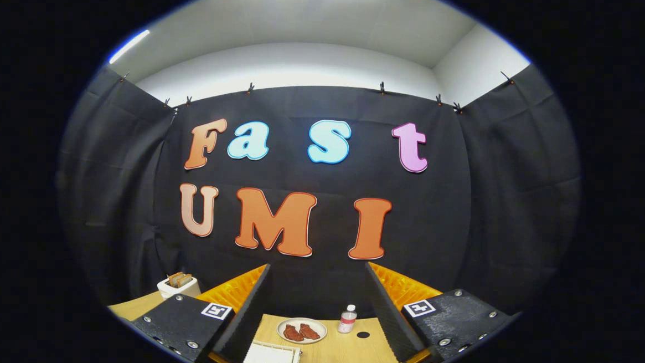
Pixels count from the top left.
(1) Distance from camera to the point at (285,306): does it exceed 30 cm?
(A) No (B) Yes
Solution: B
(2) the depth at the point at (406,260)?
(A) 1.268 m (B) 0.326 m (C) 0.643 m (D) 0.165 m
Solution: C
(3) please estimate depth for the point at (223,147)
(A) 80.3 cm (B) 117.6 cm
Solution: A
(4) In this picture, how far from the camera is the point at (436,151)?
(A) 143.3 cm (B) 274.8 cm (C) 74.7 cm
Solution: C
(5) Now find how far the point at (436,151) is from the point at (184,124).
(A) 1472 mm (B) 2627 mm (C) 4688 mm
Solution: A
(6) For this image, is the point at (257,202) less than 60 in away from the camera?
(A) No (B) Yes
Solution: B
